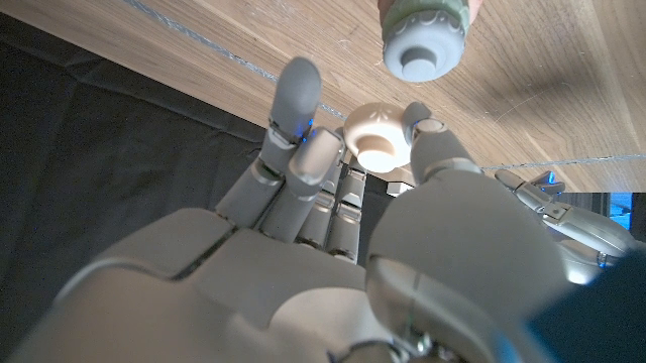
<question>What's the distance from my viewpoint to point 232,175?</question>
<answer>About 0.603 m.</answer>
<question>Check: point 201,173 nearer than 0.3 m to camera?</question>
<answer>No.</answer>
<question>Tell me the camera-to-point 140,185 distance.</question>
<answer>Approximately 0.503 m.</answer>
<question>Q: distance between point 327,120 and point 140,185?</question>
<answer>About 0.439 m, straight-line.</answer>
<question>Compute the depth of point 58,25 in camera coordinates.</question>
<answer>Depth: 0.404 m.</answer>
